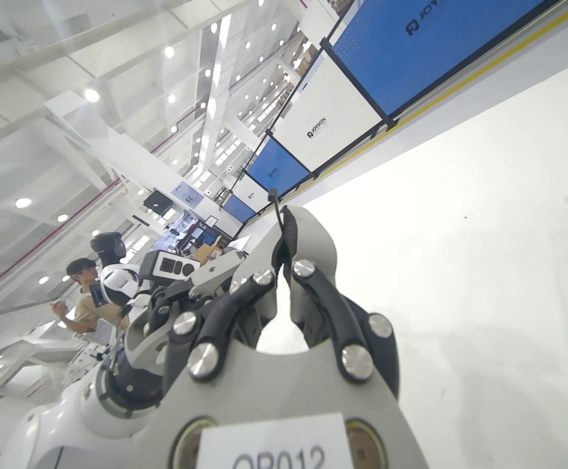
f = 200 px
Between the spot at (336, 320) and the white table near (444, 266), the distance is 21.5 cm.
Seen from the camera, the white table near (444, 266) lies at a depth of 21.9 cm.
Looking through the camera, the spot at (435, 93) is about 180.2 cm away.
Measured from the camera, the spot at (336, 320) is 6.7 cm away.
